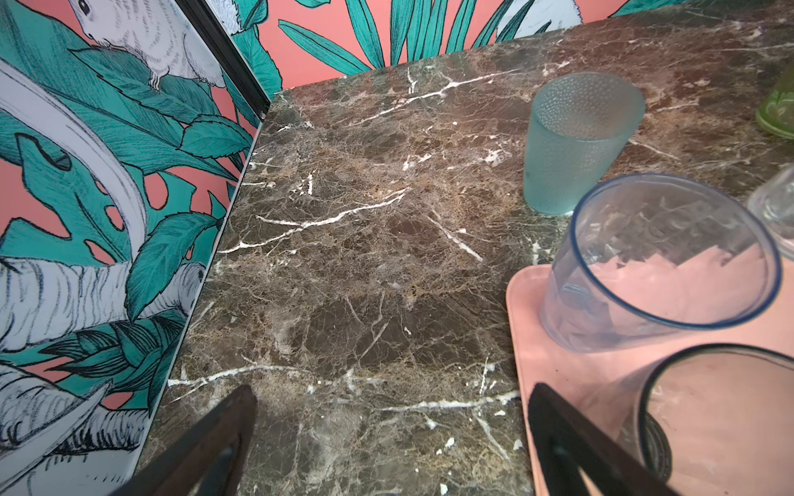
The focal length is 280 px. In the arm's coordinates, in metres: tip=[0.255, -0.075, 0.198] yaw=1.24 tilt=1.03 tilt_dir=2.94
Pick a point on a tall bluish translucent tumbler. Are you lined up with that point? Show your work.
Tall bluish translucent tumbler: pixel (666, 265)
Where the gripper would land if lowered straight down: (429, 414)
Offset right in the picture ≈ 0.165 m
Offset up in the picture ≈ 0.074 m
Picture right, in the arm's axes = (cos(yaw), sin(yaw)) = (cos(1.24), sin(1.24)) = (0.325, 0.946)
Picture up, in the arm's axes = (-sin(yaw), cos(yaw)) = (-0.946, 0.325)
Move = offset right × picture right + offset up × picture up = 0.165 × (0.325, 0.946) + 0.074 × (-0.946, 0.325) = (-0.016, 0.180) m
Target = tip + move = (0.255, -0.075) + (-0.016, 0.180) = (0.239, 0.105) m
Distance to move = √((-0.016)² + 0.180²) = 0.181 m
Lined up (within 0.02 m)? 0.181 ≥ 0.02, so no
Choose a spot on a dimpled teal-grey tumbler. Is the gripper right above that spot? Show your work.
Dimpled teal-grey tumbler: pixel (588, 107)
Where the gripper would land if lowered straight down: (429, 414)
Offset right in the picture ≈ 0.157 m
Offset up in the picture ≈ 0.202 m
Picture right, in the arm's axes = (cos(yaw), sin(yaw)) = (cos(1.24), sin(1.24)) = (0.325, 0.946)
Picture up, in the arm's axes = (-sin(yaw), cos(yaw)) = (-0.946, 0.325)
Move = offset right × picture right + offset up × picture up = 0.157 × (0.325, 0.946) + 0.202 × (-0.946, 0.325) = (-0.140, 0.214) m
Target = tip + move = (0.255, -0.075) + (-0.140, 0.214) = (0.115, 0.139) m
Distance to move = √((-0.140)² + 0.214²) = 0.256 m
Lined up (within 0.02 m)? 0.256 ≥ 0.02, so no
